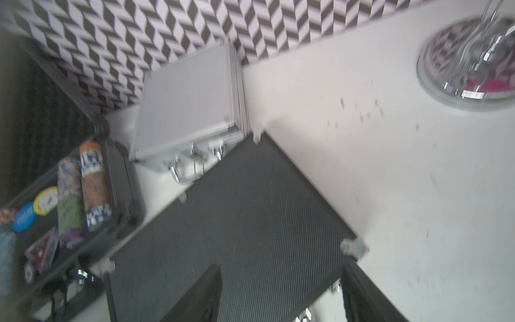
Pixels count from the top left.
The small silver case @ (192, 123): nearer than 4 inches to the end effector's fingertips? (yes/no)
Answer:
No.
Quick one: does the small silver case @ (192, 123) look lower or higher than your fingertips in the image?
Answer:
Higher.
